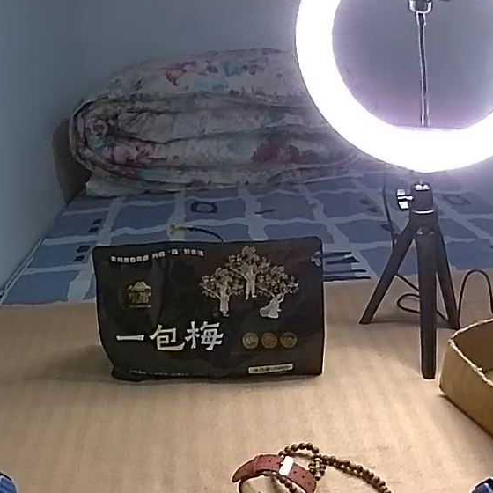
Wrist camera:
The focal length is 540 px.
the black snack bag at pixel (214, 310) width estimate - 14.0cm
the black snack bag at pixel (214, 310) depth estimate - 55.1cm
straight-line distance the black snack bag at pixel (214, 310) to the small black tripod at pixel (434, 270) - 23.9cm
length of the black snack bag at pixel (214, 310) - 23.1cm
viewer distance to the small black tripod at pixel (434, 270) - 55.5cm
